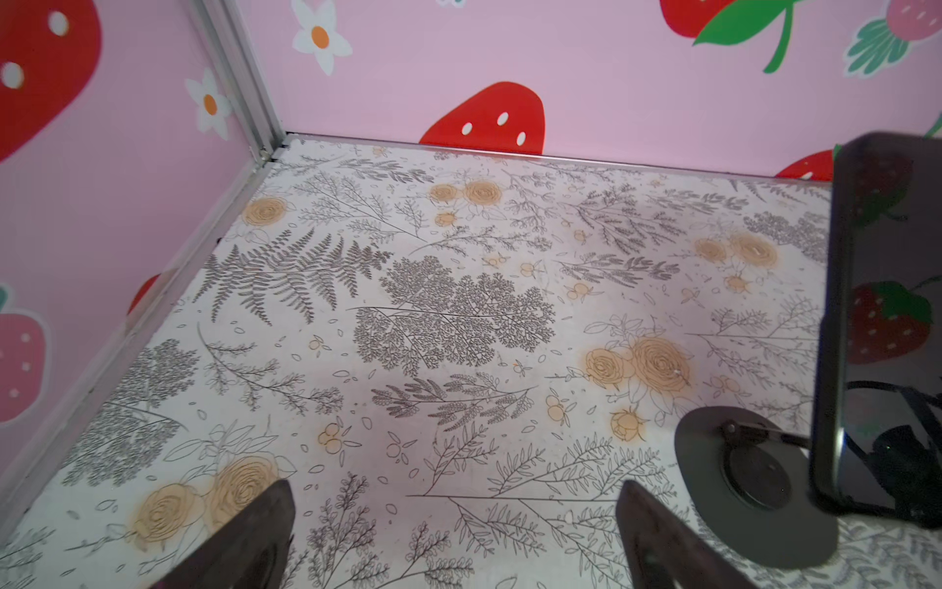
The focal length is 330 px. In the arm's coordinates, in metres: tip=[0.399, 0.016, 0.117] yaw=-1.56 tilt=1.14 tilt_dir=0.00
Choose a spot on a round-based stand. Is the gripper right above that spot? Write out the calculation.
Round-based stand: pixel (747, 483)
Spot straight below the gripper: (456, 533)
Offset right in the image ≈ 0.164 m
Offset up in the image ≈ 0.020 m
Image right, in the arm's axes = (cos(yaw), sin(yaw)) = (cos(-1.56), sin(-1.56)) = (0.011, -1.000)
Image up, in the arm's axes = (-sin(yaw), cos(yaw)) = (1.000, 0.011)
Move = offset right · image right + offset up · image up = 0.164 · (0.011, -1.000) + 0.020 · (1.000, 0.011) = (0.022, -0.164) m
Target = tip + move = (0.399, 0.016) + (0.022, -0.164) = (0.421, -0.148) m
Distance to move = √(0.022² + (-0.164)²) = 0.165 m
Lined up (within 0.02 m)? 0.165 ≥ 0.02, so no
